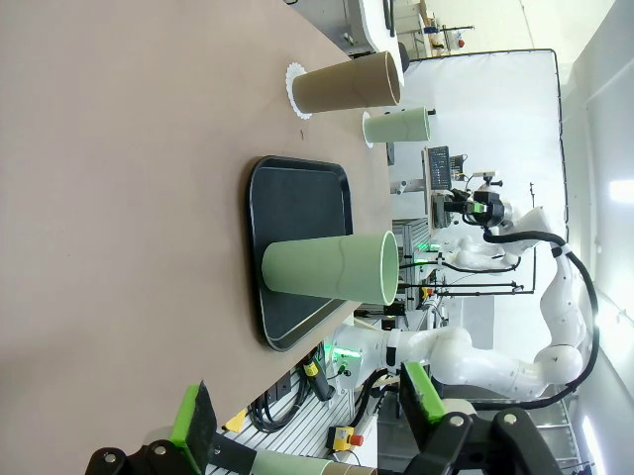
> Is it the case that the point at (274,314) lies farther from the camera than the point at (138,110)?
Yep
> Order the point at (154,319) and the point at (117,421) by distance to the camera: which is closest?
point at (117,421)
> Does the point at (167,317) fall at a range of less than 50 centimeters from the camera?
Yep
